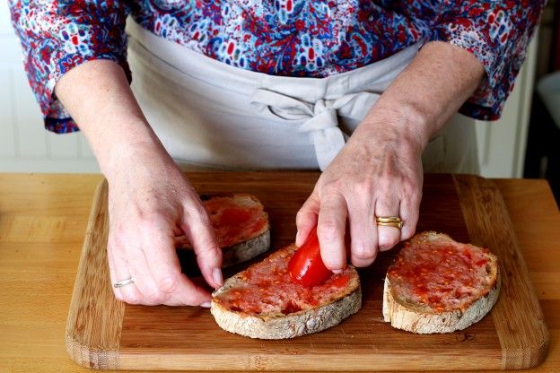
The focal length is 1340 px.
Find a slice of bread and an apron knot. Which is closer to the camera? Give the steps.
Slice of bread: pixel (284, 300), depth ≈ 120.2 cm
Apron knot: pixel (315, 117), depth ≈ 140.0 cm
Depths: 120.2 < 140.0
Answer: slice of bread
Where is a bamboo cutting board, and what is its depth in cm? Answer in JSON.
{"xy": [335, 344], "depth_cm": 116.4}
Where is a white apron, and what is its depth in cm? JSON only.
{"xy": [266, 110], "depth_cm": 141.1}
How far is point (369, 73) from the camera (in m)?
1.412
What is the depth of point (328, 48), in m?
1.377
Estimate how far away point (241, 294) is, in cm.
120.6
